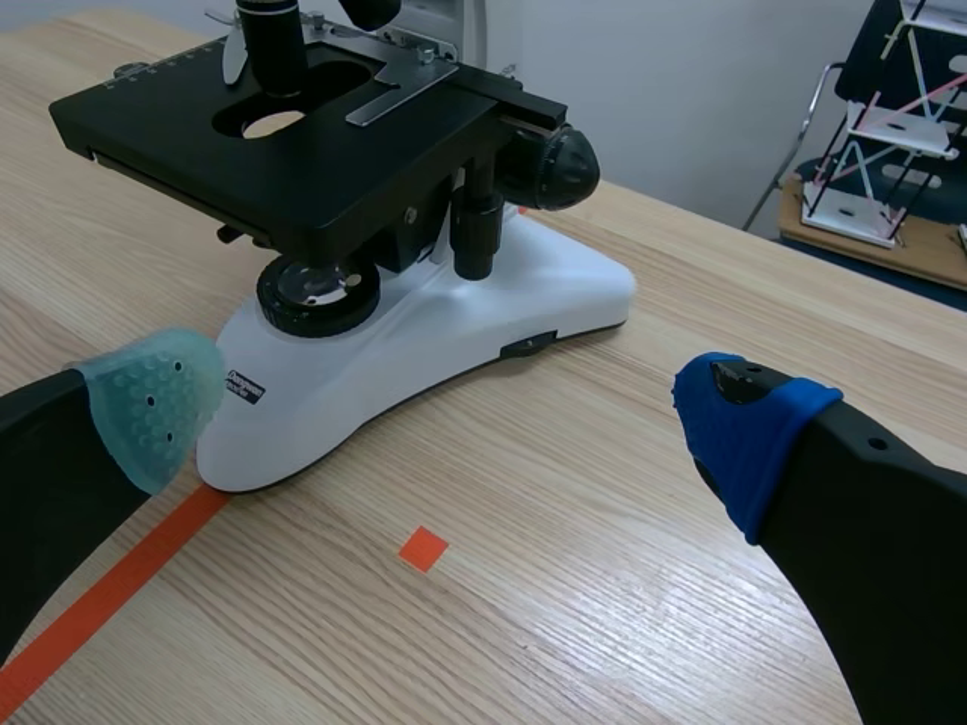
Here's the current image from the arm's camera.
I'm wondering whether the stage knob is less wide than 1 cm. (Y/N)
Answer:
N
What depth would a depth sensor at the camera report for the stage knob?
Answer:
29.8 cm
